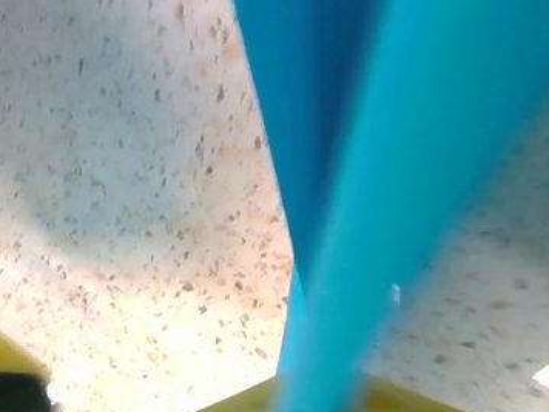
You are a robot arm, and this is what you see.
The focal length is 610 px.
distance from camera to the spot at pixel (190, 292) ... 182 mm
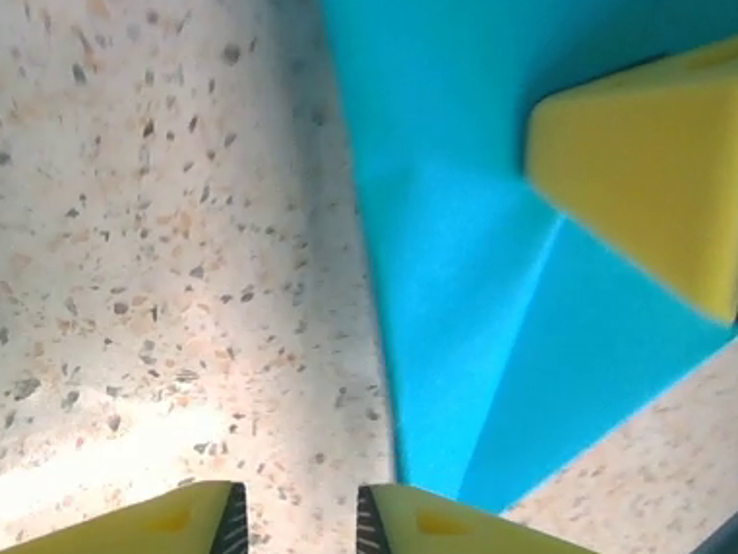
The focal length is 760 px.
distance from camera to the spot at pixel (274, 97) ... 147 mm
